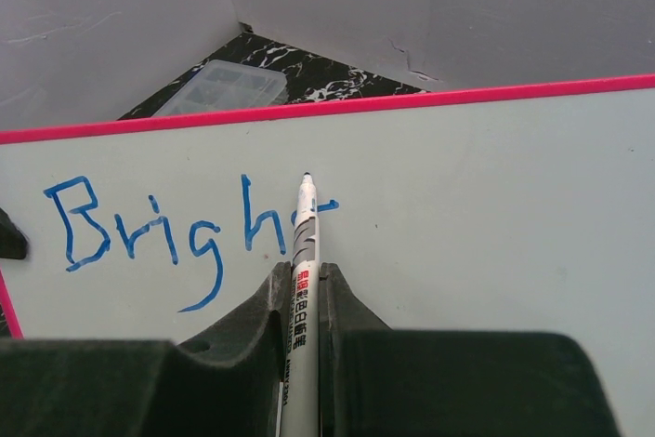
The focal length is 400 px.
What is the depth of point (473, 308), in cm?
20.0
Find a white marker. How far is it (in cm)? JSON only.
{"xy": [303, 276], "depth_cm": 13.0}
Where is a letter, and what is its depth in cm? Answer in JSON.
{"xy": [52, 192], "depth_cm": 19.5}
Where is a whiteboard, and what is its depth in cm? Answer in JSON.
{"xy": [522, 206], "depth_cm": 18.5}
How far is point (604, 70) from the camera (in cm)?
45.9
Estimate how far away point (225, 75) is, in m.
0.60
